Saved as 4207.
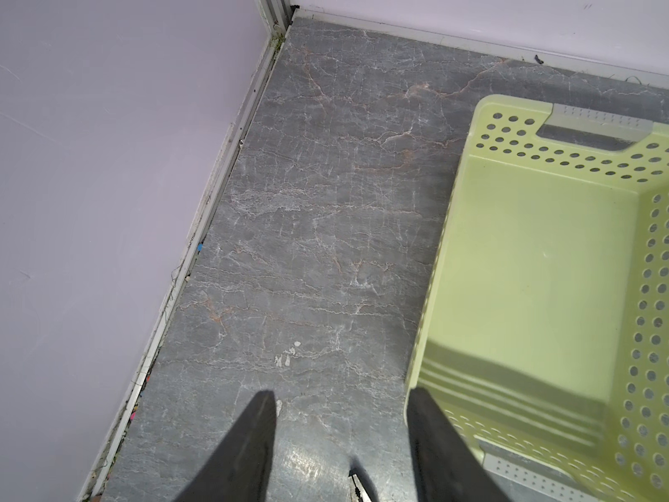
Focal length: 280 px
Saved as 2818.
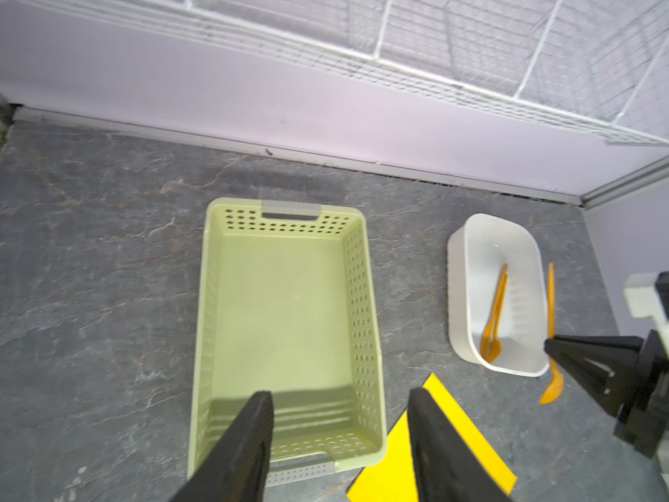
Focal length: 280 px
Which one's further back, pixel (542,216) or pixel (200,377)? pixel (542,216)
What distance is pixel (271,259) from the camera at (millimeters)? 434
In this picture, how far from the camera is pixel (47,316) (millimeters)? 341
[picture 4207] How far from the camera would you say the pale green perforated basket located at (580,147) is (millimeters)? 280
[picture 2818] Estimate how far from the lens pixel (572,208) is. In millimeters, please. 686
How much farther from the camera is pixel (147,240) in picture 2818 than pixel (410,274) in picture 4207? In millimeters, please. 67
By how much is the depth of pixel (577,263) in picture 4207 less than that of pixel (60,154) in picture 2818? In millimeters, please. 92
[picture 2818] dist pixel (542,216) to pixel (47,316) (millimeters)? 890
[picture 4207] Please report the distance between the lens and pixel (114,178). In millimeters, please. 287
